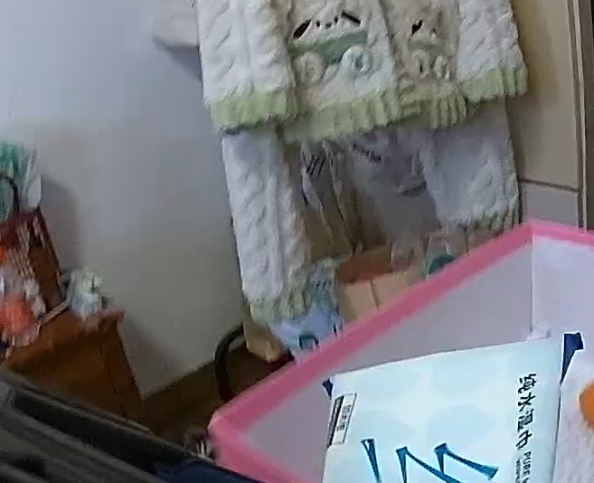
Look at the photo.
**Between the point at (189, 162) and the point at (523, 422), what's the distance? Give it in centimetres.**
I get 153.0 cm.

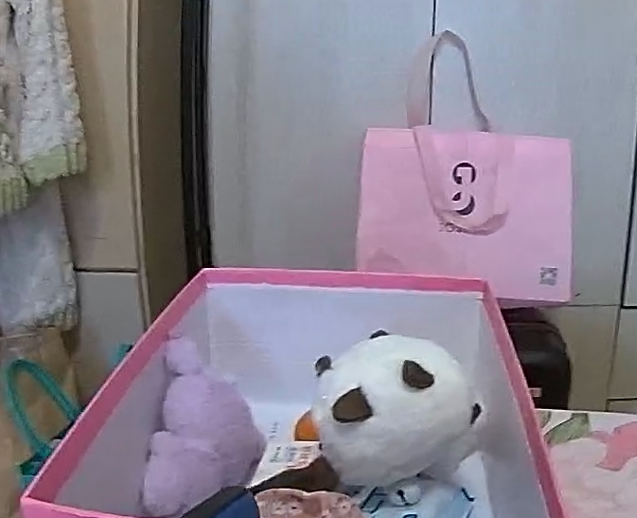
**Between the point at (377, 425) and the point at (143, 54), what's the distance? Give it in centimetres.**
I get 107.8 cm.

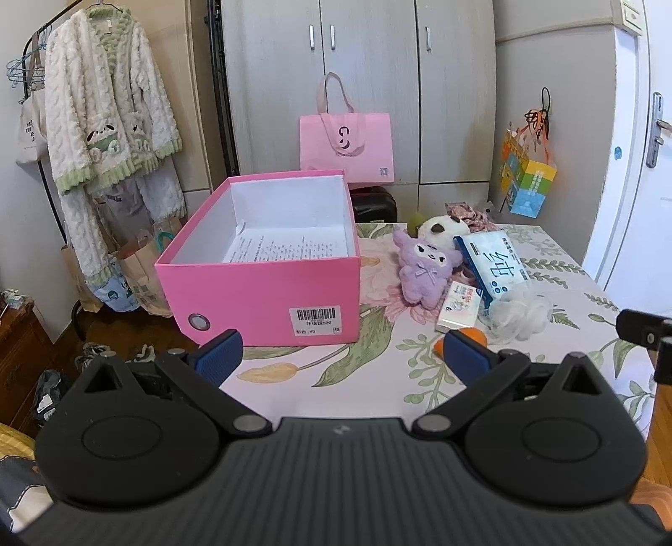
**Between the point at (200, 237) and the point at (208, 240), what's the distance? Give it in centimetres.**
I get 3.1 cm.

